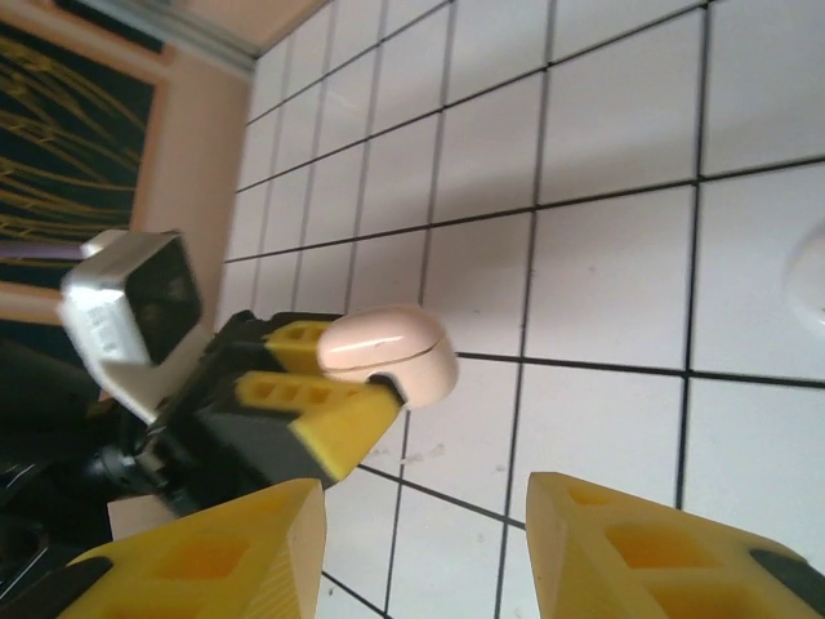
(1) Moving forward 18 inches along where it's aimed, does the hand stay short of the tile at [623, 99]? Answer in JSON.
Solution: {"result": false}
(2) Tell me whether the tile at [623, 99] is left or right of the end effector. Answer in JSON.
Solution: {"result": "right"}
